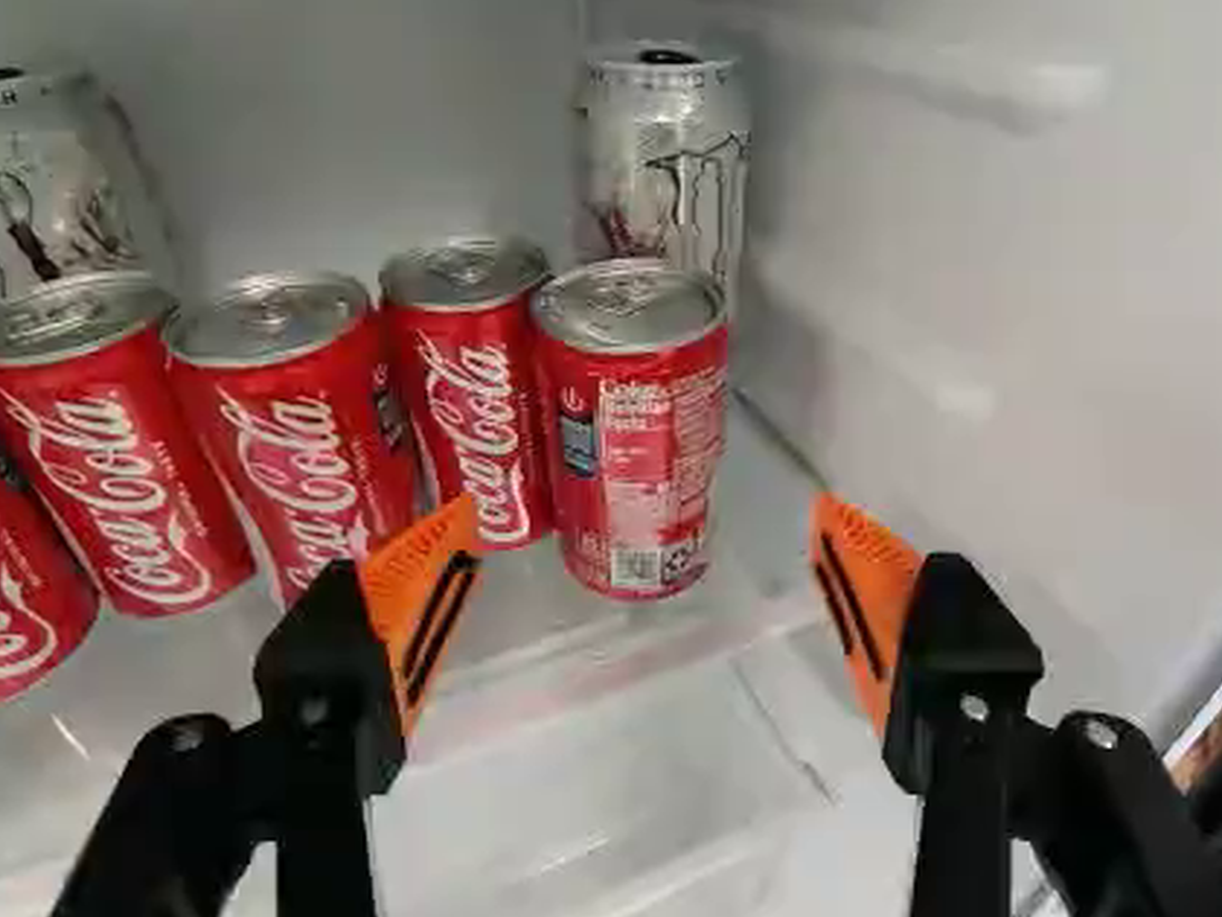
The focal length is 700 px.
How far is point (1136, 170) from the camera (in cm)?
14.6
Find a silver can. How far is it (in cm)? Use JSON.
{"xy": [39, 196], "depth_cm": 21.9}
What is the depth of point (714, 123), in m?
0.226
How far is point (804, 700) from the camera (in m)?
0.339
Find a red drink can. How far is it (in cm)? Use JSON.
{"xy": [632, 333], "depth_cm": 18.9}
